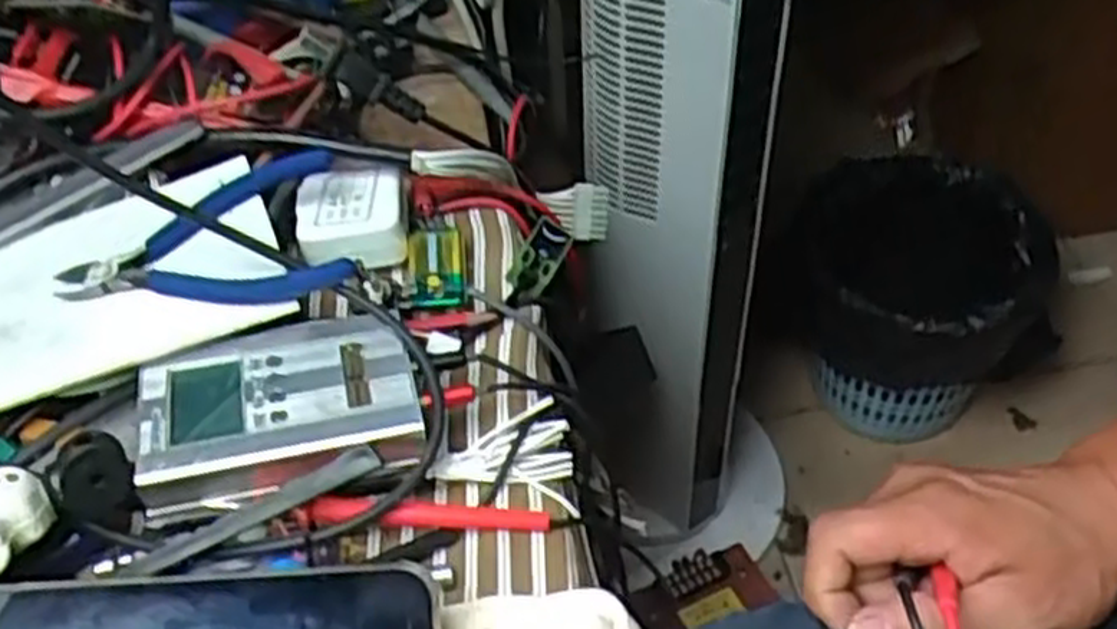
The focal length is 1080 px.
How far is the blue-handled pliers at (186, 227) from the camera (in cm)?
45.1
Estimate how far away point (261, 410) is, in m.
0.41
